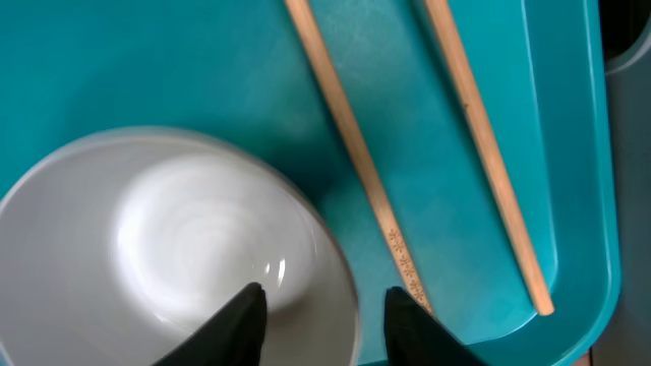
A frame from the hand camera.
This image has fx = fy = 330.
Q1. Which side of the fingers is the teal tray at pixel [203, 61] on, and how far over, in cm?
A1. 4.9 centimetres to the left.

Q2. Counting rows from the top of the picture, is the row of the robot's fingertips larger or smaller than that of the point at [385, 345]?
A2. Smaller.

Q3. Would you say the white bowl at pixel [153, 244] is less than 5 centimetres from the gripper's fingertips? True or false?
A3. False.

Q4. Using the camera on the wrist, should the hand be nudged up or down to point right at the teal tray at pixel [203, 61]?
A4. Up.

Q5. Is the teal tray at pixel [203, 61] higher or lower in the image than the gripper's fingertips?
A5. Higher.

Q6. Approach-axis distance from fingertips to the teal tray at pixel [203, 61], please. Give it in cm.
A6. 7.1 centimetres.

